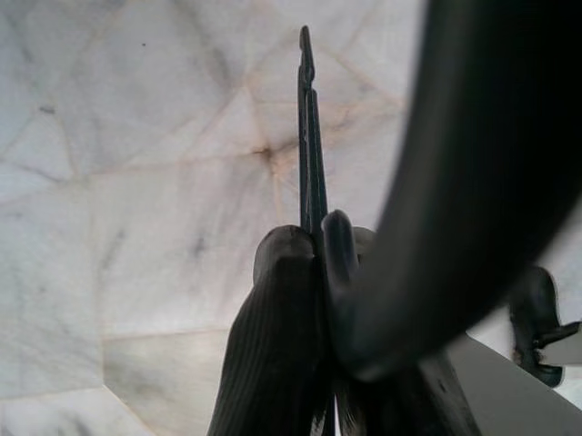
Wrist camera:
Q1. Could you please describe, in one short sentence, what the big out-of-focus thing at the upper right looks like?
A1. It is a smooth, dark, curved object, too blurry to identify with certainty.

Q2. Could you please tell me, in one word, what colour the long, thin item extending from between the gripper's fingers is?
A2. Black

Q3. Can you tell how much farther the camera is from point x=556, y=261 than from point x=339, y=357? Report lengths in inches.
A3. Point x=556, y=261 is more remote from the camera than point x=339, y=357 by 21.6in.

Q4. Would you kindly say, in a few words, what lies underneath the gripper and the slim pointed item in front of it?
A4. A veined marble floor

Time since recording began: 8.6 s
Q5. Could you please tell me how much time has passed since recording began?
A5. 8.6 seconds

